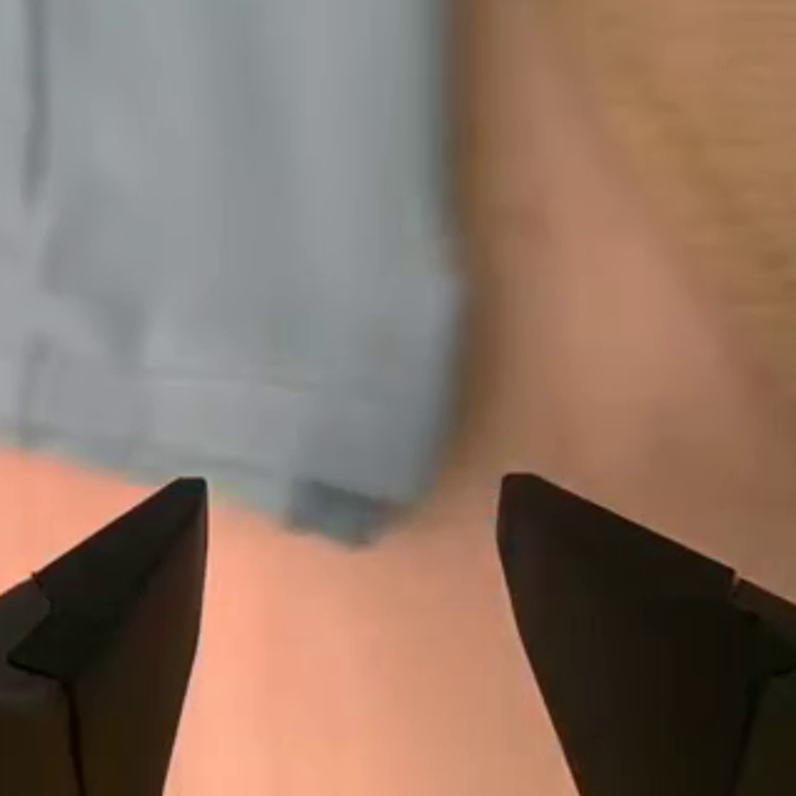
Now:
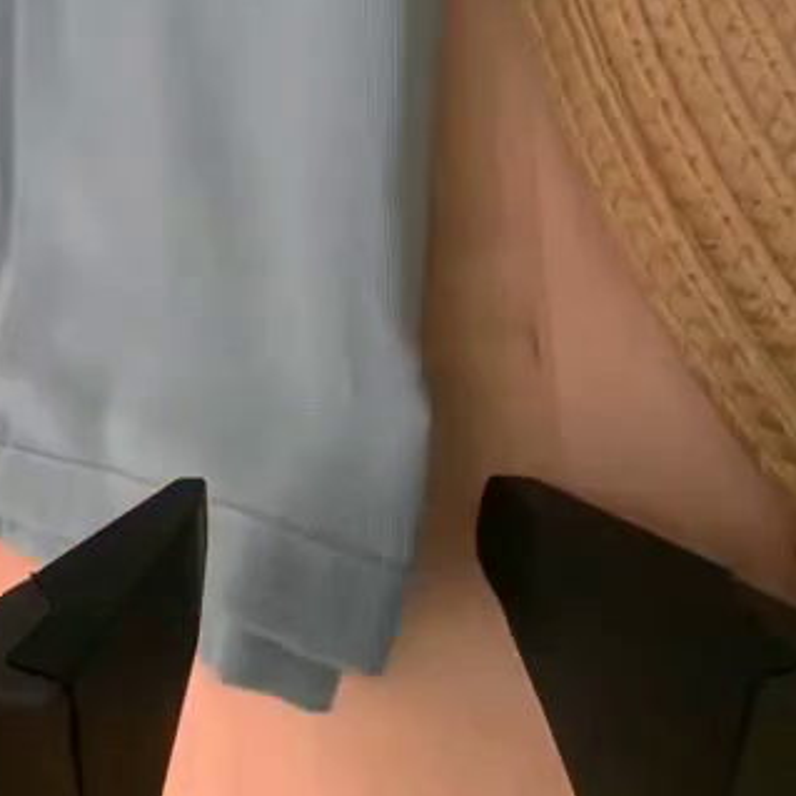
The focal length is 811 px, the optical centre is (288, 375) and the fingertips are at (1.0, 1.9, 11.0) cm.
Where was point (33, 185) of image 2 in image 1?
[67, 115]
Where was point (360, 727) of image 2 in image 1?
[392, 565]
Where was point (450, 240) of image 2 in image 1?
[475, 149]
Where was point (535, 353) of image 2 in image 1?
[548, 237]
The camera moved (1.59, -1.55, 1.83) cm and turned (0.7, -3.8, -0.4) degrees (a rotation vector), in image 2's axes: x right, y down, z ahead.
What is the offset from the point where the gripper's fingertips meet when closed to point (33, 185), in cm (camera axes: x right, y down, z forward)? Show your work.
Match in image 1: (67, 115)
Lens distortion: small
With the camera's turn undone = (67, 115) rotated by (-0.7, 3.8, 0.4) degrees = (126, 129)
Parallax in x = 126 − 33 = 93 px
Pixels from centre = 126 − 288 = -162 px
Depth = (focal length × move right − pixels from centre × move ahead) ÷ parallax = (811 × 1.59 − (-162) × 1.83) ÷ 93 = (1289.49 − (-296.46)) ÷ 93 = 1585.95 ÷ 93 = 17.1 cm
Right of the camera = (x − centre x) × depth ÷ focal length = (33 − 288) × 17.1 ÷ 811 = -5.4 cm
Down from the camera = (y − centre y) × depth ÷ focal length = (185 − 375) × 17.1 ÷ 811 = -4.0 cm
From the fingertips = (right, down, depth) − fingertips = (-5.4, -4.0, 17.1) − (1.0, 1.9, 11.0) = (-6.4, -5.9, 6.1) cm
Between the fingers? no
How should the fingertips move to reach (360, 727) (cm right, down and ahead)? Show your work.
Match in image 1: (392, 565)
Lens distortion: small
With the camera's turn undone = (392, 565) rotated by (-0.7, 3.8, 0.4) degrees = (446, 579)
Parallax in y = 579 − 727 = -148 px
Pixels from centre = 579 − 375 = 204 px
Depth = (focal length × move down − pixels from centre × move ahead) ÷ parallax = (811 × (-1.55) − 204 × 1.83) ÷ (-148) = (-1257.05 − 373.32) ÷ (-148) = -1630.37 ÷ (-148) = 11.0 cm
Right of the camera = (x − centre x) × depth ÷ focal length = (360 − 288) × 11.0 ÷ 811 = 1.0 cm
Down from the camera = (y − centre y) × depth ÷ focal length = (727 − 375) × 11.0 ÷ 811 = 4.8 cm
From the fingertips = (right, down, depth) − fingertips = (1.0, 4.8, 11.0) − (1.0, 1.9, 11.0) = (0.0, 2.9, 0.0) cm
Between the fingers? no
